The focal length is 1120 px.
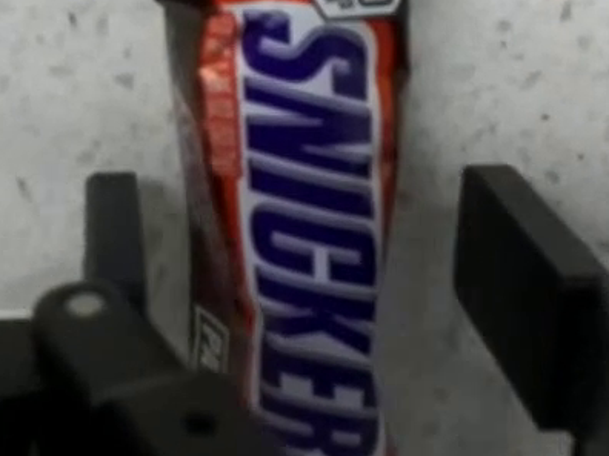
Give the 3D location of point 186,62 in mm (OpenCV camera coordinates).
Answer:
(-16, -22, 150)

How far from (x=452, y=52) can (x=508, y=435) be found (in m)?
0.065

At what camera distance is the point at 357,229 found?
0.152 meters

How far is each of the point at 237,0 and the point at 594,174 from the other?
70 mm

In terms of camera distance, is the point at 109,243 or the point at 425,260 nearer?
the point at 109,243

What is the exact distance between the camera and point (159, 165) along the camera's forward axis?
0.562 ft

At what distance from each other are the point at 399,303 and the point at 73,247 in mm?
53

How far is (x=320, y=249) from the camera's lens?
0.151m

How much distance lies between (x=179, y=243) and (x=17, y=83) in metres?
0.036

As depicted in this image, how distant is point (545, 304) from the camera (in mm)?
139

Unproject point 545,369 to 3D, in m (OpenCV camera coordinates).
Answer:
(0.027, 0.016, 0.141)

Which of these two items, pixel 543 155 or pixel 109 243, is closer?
pixel 109 243

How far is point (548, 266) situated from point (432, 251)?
0.154 feet

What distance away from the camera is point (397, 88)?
0.498ft

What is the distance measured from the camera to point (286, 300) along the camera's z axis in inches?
6.03

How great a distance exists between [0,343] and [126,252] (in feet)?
0.069

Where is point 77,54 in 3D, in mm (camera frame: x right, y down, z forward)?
(-34, -26, 163)

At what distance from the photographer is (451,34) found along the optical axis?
172mm

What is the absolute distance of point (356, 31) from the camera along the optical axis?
5.70 inches

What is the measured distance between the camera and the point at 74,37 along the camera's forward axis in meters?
0.162
